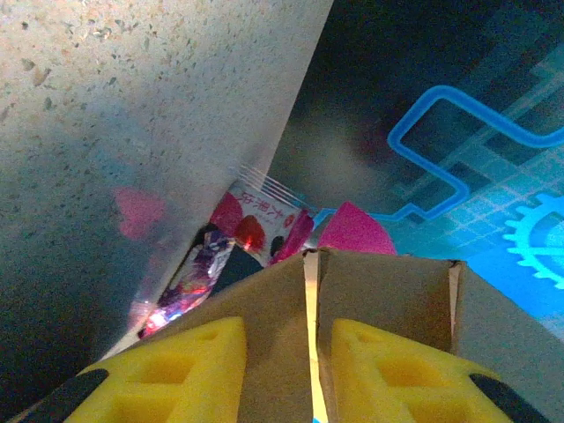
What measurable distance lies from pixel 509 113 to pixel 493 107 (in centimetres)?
1.8

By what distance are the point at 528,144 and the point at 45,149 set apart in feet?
1.515

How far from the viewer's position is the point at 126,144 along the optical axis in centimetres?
15.2

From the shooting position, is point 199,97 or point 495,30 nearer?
point 199,97

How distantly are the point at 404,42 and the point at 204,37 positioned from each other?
0.927 ft

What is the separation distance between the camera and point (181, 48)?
0.484ft

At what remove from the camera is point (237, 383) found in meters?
0.085

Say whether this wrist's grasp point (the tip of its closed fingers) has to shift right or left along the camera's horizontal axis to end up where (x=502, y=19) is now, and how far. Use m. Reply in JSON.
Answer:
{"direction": "right", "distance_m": 0.198}

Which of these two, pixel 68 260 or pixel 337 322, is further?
pixel 68 260

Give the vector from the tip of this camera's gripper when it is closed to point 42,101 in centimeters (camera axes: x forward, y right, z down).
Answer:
(0.5, -7.0, -6.6)

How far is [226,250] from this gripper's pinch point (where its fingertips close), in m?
0.381

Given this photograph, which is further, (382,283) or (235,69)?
(235,69)

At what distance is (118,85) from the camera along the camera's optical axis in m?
0.124

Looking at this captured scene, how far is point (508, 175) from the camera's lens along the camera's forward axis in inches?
17.26

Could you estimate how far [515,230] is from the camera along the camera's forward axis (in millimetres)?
509

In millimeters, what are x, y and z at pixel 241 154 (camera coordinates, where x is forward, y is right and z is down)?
(385, -45, -63)

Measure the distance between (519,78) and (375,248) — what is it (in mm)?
251

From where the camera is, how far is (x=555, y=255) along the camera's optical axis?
1.669 feet

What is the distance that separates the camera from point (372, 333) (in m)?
0.079

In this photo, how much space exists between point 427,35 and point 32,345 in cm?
41.3

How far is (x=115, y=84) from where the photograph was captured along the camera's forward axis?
0.401ft

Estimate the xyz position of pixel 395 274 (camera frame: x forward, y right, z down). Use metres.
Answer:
(0.103, 0.034, 0.019)

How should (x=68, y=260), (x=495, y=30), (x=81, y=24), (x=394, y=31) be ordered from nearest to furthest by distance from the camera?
(x=81, y=24) < (x=68, y=260) < (x=495, y=30) < (x=394, y=31)

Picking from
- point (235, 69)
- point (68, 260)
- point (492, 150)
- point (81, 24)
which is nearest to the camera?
point (81, 24)

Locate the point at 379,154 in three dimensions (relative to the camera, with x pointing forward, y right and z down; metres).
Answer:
(0.520, 0.148, -0.086)

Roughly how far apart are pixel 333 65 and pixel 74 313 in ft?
1.258

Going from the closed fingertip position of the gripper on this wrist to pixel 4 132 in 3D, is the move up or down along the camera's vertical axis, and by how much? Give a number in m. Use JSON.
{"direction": "up", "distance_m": 0.056}
